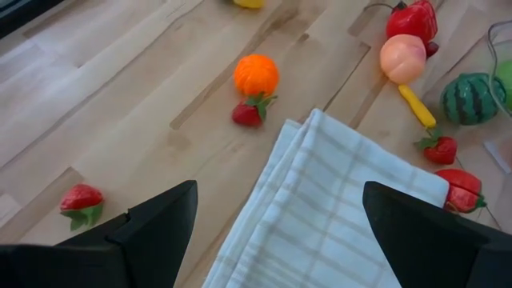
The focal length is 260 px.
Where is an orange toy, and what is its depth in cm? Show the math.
Location: (257, 73)
Endpoints: (234, 74), (278, 76)
Size in the image = √((278 − 234)² + (76 − 74)²) = 44 px
Real size ≈ 5.0 cm
Depth = focal length × real size / size in the image = 260 × 5.0 / 44 = 29.5 cm
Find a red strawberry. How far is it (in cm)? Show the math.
Location: (250, 111)
Endpoints: (243, 124), (260, 93)
Size in the image = √((260 − 243)² + (124 − 93)²) = 35 px
Real size ≈ 3.9 cm
Depth = focal length × real size / size in the image = 260 × 3.9 / 35 = 29.0 cm
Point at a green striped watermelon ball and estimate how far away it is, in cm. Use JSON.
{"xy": [468, 104], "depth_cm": 29.8}
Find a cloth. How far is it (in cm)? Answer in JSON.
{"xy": [301, 243], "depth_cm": 23.8}
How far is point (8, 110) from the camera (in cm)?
27.8
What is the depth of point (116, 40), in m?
0.326
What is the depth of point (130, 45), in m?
0.326
